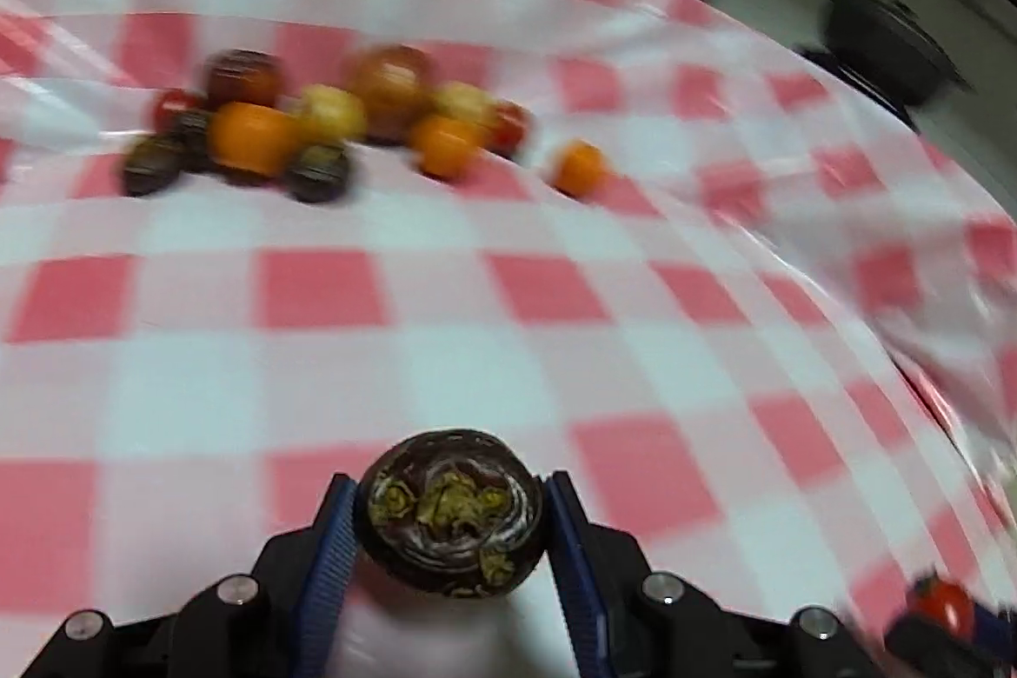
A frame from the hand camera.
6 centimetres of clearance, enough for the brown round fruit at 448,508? yep
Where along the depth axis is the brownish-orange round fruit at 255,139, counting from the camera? The brownish-orange round fruit at 255,139 is at a depth of 25.5 centimetres.
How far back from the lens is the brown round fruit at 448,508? The distance between the lens and the brown round fruit at 448,508 is 10.6 centimetres.
